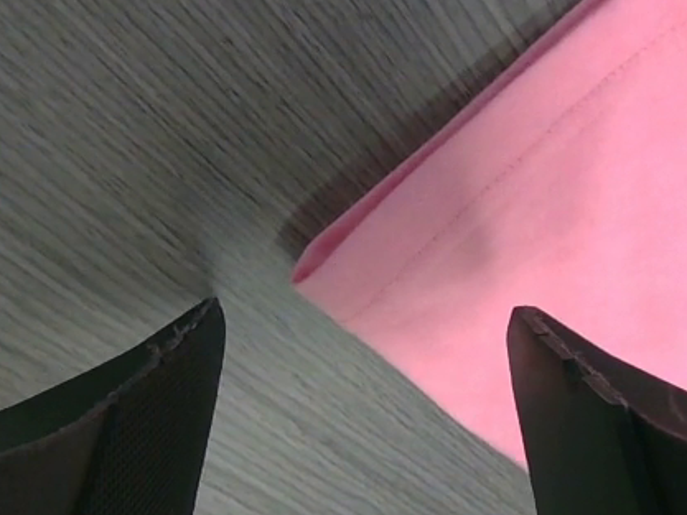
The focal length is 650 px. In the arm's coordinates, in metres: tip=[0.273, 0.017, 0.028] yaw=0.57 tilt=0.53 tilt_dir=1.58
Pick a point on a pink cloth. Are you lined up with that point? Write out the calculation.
Pink cloth: pixel (682, 178)
Where the gripper would land: (351, 286)
Offset right in the picture ≈ 0.096 m
Offset up in the picture ≈ 0.020 m
Picture right, in the arm's axes = (cos(yaw), sin(yaw)) = (cos(0.57), sin(0.57)) = (0.842, 0.540)
Picture up, in the arm's axes = (-sin(yaw), cos(yaw)) = (-0.540, 0.842)
Move = offset right × picture right + offset up × picture up = 0.096 × (0.842, 0.540) + 0.020 × (-0.540, 0.842) = (0.070, 0.069) m
Target = tip + move = (0.273, 0.017) + (0.070, 0.069) = (0.343, 0.086) m
Distance to move = √(0.070² + 0.069²) = 0.098 m
Lined up (within 0.02 m)? 0.098 ≥ 0.02, so no
